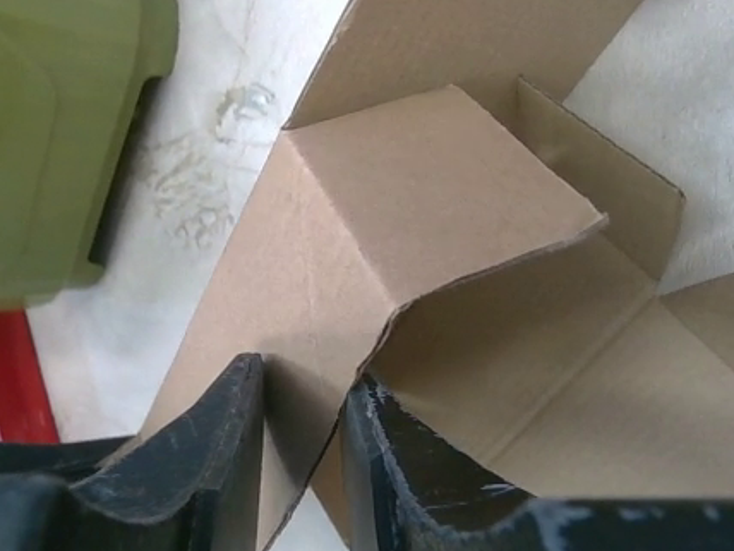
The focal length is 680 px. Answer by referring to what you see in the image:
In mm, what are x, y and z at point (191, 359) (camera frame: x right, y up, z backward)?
(-46, -22, -172)

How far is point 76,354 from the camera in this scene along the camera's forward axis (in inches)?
17.65

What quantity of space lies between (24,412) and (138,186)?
20.8 centimetres

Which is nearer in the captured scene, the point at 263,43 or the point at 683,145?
the point at 683,145

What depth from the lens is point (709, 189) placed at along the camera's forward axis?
0.18 meters

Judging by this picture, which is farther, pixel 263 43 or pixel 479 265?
pixel 263 43

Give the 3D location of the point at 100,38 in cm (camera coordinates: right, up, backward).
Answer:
(-12.7, 11.3, -31.4)

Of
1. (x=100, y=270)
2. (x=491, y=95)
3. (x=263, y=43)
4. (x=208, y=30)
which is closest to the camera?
(x=491, y=95)

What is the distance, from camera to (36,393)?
0.48 m

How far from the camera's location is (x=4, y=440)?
0.45m

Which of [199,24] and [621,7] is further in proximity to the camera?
[199,24]

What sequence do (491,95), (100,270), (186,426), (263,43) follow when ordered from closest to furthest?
(186,426) → (491,95) → (263,43) → (100,270)

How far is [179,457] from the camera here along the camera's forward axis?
86 millimetres

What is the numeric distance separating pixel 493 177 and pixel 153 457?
0.08 m

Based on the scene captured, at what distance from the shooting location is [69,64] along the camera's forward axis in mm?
308

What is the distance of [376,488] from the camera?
0.252ft

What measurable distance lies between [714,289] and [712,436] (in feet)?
0.12

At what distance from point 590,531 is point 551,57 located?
0.568 ft

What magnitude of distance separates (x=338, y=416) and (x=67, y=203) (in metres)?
0.29

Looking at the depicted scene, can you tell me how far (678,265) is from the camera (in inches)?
7.45

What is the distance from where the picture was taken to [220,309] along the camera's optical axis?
0.16 meters

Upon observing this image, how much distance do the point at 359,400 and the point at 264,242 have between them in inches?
1.85

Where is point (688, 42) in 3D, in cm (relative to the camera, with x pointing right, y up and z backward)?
(8.5, 6.2, -18.7)
